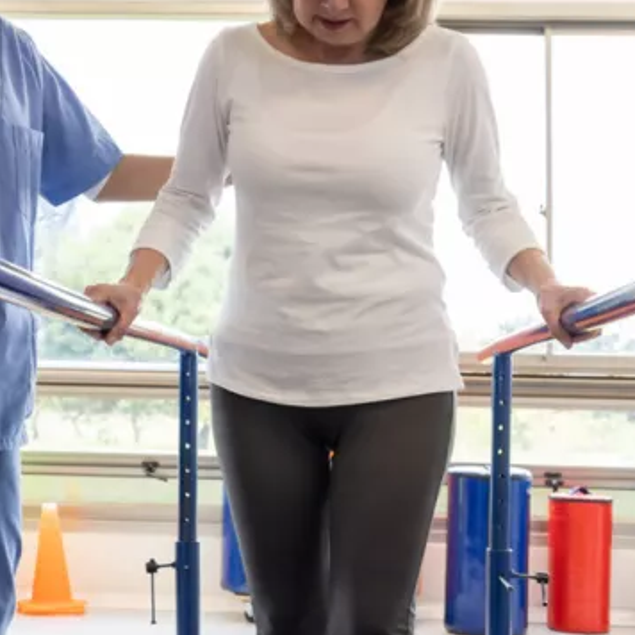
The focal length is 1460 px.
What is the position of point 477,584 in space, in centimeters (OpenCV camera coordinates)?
(48, 81, 448)

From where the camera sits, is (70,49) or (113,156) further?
(70,49)

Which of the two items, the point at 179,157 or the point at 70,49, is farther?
the point at 70,49

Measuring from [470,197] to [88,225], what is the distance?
3.82 meters

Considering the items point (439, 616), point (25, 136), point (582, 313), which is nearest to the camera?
point (582, 313)

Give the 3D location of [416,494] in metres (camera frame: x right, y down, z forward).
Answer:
(0.11, 0.20, 1.64)

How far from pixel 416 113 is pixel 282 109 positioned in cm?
15

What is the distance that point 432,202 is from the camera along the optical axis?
174 centimetres

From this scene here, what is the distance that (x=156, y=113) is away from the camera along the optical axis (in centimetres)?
535

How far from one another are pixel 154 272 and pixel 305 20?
1.22 ft

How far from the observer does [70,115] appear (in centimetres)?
201

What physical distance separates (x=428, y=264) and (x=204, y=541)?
3486mm

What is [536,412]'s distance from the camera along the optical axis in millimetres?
5244

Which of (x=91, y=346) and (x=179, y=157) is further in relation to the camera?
(x=91, y=346)

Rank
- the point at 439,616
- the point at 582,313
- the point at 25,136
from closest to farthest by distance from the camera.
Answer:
the point at 582,313, the point at 25,136, the point at 439,616

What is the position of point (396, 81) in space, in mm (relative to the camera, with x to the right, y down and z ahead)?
(90, -271, 1701)

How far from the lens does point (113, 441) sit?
17.4 ft

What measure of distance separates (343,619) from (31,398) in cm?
53

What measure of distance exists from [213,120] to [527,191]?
11.8 ft

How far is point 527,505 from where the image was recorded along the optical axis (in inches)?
181

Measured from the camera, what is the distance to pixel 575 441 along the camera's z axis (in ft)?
17.2

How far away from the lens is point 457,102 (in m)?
1.72

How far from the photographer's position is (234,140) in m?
1.72
